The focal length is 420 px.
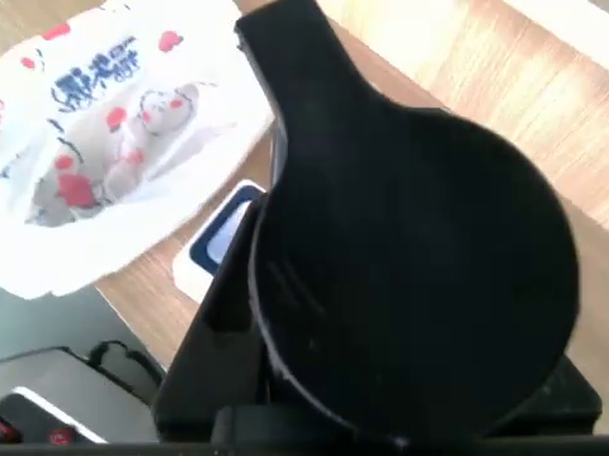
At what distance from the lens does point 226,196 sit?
431mm

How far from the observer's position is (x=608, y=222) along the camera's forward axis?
15.82 inches

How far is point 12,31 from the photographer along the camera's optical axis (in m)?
0.512

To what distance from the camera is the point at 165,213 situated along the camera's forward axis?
386 mm

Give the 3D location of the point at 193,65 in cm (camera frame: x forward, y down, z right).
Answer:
(44.1, -17.5, -11.9)

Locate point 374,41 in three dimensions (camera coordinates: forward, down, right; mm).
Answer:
(482, -220, 83)

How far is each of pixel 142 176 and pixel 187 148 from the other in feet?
0.174

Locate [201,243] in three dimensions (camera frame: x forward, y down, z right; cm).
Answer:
(36.9, 1.4, -9.2)

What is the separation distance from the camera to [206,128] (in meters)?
0.439

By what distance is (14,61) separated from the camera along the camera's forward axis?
38.9 centimetres

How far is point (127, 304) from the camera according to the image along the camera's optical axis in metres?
0.382

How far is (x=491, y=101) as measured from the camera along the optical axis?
1.381 ft

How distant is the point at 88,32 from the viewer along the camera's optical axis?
0.407 meters

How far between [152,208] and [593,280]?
0.466 metres
